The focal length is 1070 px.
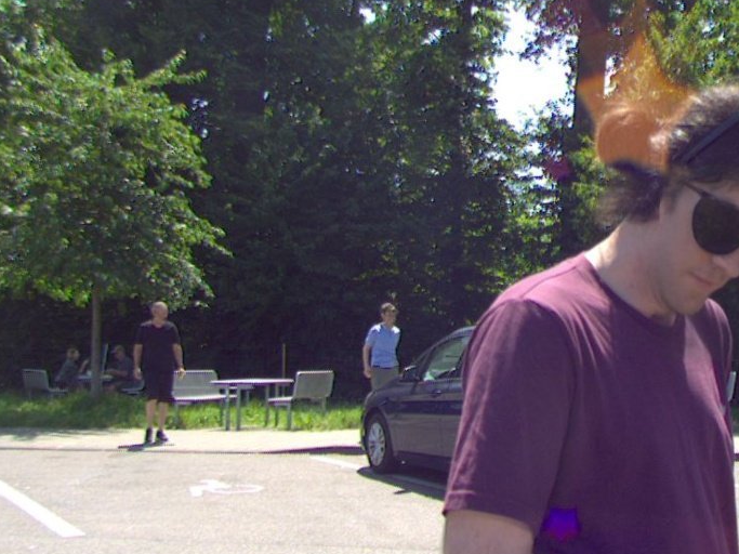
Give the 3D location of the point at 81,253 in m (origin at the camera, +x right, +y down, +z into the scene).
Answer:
(-4.63, -0.34, 19.02)

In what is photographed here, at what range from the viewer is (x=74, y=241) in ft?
61.3

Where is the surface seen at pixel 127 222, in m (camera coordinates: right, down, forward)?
(-4.01, -0.86, 19.56)

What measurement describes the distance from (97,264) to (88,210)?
151 centimetres

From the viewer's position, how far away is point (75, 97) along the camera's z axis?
19262 mm

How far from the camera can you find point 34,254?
1853 cm

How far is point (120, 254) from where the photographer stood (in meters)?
19.1

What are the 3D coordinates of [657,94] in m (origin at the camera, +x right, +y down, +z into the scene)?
(0.38, -0.23, 1.36)

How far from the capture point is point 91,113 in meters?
18.9

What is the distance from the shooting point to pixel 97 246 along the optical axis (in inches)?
742

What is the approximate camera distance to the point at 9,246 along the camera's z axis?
18824mm

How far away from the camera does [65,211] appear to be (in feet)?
62.7

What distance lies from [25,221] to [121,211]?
5.46 ft

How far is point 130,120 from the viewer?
1902 cm
